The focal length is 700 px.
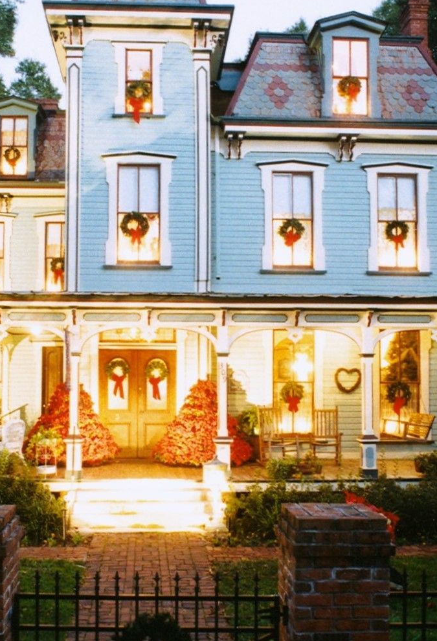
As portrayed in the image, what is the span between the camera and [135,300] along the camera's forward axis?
13.0m

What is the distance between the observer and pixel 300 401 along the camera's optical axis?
15.5 metres

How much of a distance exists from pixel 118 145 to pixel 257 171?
3.08 meters

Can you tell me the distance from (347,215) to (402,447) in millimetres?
5205

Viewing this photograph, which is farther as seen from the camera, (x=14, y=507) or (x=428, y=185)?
(x=428, y=185)

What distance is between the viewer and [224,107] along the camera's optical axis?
1739 centimetres

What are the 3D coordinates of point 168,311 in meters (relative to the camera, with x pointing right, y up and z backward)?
(-0.94, 0.18, -13.23)

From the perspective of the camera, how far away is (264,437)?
577 inches

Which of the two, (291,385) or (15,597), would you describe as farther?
(291,385)

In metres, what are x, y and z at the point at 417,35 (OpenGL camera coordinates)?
(5.06, 7.28, -18.33)

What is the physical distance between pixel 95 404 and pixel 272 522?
17.5 feet

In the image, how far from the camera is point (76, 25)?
1465 centimetres

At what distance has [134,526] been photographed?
11.7 m

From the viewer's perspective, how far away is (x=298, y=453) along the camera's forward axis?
538 inches

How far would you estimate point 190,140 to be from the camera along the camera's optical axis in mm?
14991

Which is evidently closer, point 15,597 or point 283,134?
point 15,597

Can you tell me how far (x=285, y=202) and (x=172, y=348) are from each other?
4.07 metres

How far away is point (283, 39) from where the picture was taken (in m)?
16.7

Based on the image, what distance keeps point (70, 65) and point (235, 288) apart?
582cm

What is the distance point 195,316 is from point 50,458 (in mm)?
3917

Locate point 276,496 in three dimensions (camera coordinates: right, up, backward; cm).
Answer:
(94, -289, -1166)

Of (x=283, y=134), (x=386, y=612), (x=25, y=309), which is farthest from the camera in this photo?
(x=283, y=134)

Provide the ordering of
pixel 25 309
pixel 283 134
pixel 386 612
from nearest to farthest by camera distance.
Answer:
pixel 386 612 < pixel 25 309 < pixel 283 134
